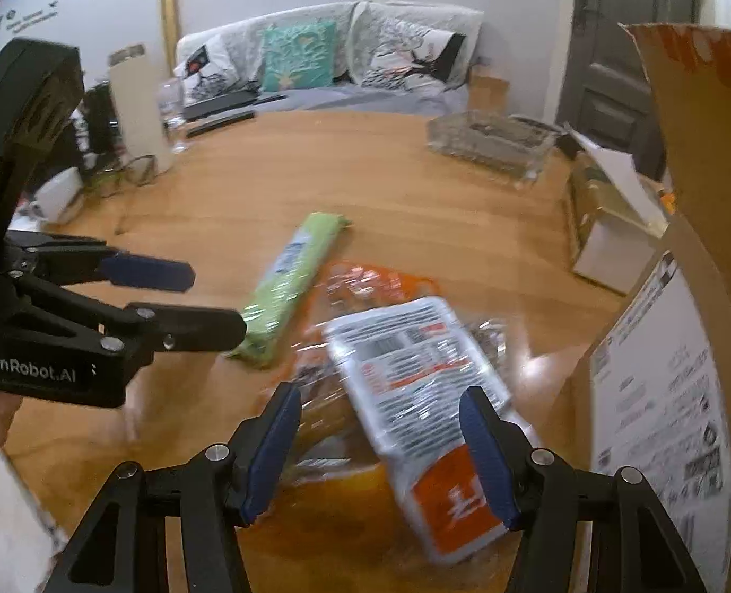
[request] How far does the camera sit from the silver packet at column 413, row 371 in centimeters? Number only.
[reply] 14.2
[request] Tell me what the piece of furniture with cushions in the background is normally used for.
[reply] It is normally used for sitting or lounging on.
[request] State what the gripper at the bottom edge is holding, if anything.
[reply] Nothing; its fingers look open.
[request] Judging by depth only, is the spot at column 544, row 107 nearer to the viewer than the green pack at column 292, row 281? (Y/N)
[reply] N.
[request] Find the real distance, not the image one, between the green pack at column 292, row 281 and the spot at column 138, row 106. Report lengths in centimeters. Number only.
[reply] 39.3
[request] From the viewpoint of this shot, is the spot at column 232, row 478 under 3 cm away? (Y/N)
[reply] N.
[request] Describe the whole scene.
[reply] A wooden table holds several plastic packets, including a green one and a pale one with printed labels, with an open cardboard box at the right. Black gripper fingers reach in from the bottom and another black gripper arm comes in from the left. Behind the table are a clear container, more boxes and a covered sofa with cushions.
